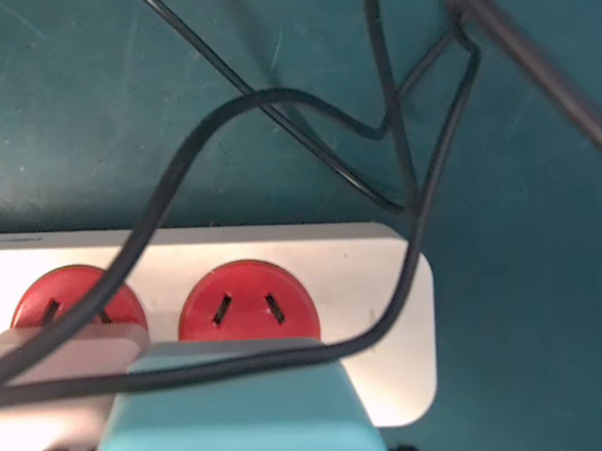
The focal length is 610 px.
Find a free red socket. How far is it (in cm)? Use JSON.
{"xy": [251, 299], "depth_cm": 16.0}
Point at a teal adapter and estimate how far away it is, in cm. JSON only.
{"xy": [269, 443], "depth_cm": 8.1}
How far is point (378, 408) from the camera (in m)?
0.163
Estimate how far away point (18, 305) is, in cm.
15.9
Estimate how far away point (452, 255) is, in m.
0.188
